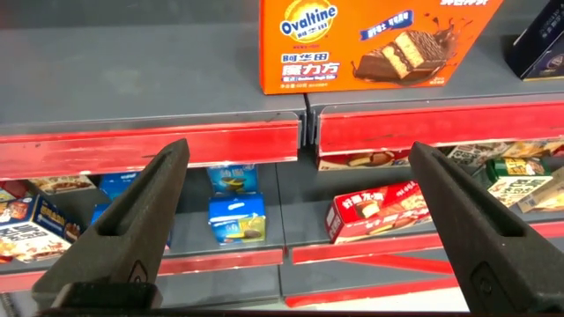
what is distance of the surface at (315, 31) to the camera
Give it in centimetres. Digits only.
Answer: 21.8
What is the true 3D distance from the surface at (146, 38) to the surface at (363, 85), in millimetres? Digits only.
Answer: 235
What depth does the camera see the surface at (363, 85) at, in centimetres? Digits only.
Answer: 26.9
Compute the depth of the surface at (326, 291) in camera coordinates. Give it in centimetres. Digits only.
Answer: 95.1
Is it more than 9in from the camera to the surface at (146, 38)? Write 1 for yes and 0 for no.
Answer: 1
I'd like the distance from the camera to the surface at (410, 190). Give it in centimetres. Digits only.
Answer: 57.7
